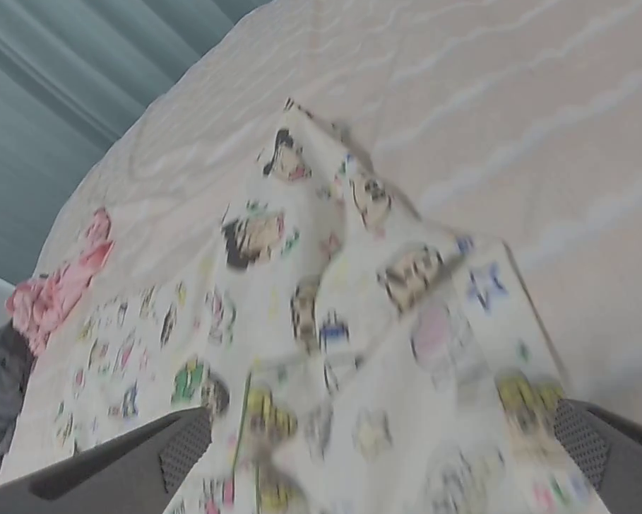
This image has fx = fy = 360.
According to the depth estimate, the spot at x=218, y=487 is 232mm from the camera.
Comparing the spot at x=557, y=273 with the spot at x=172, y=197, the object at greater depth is the spot at x=172, y=197.
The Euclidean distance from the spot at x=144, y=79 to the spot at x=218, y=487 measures 1611mm.
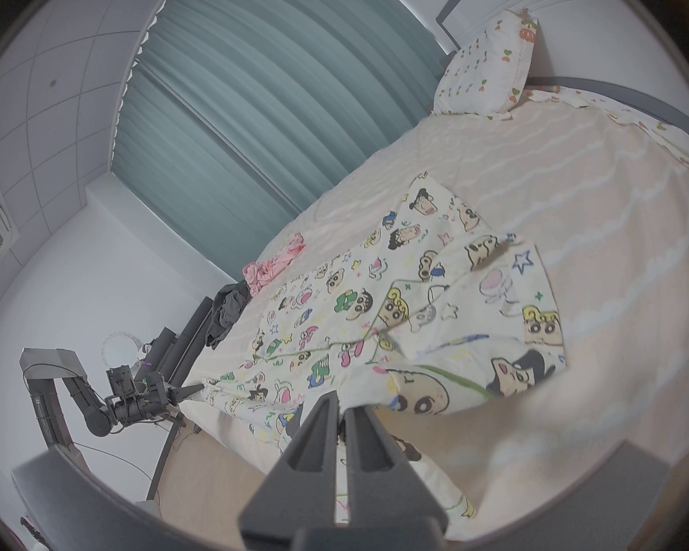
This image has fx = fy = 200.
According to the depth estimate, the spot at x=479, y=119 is 472mm from the camera.
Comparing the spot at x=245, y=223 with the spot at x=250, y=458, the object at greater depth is the spot at x=245, y=223.
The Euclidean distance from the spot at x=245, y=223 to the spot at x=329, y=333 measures 2089mm.
